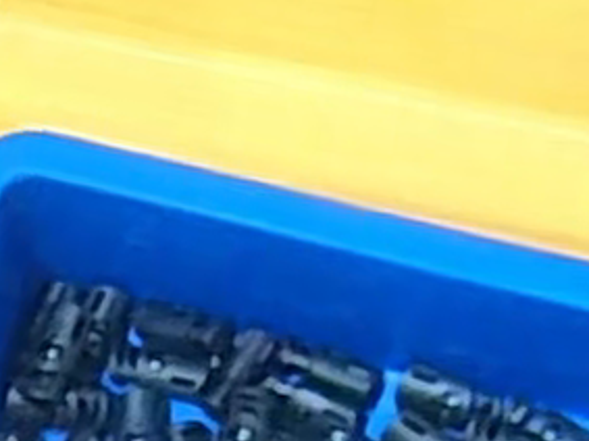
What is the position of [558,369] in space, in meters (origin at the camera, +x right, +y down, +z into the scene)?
(0.069, 0.039, 0.397)

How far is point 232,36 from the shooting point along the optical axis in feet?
1.931

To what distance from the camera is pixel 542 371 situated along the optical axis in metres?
0.398

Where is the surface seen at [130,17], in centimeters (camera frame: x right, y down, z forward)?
(-6.5, -8.0, 57.8)

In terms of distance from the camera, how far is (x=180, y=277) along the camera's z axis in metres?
0.406

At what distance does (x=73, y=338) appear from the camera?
1.267 feet

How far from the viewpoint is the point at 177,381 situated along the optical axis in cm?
39.2

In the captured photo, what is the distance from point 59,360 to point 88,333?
1.7cm

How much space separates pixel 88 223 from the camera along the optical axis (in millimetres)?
400

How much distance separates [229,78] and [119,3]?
57 mm

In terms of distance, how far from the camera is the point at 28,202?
0.394 metres

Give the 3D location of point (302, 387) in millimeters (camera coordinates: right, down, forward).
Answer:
(2, 44, 392)

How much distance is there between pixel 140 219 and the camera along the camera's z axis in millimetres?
402

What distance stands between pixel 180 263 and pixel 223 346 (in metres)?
0.027

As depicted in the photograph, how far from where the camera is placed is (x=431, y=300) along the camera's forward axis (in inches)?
15.86
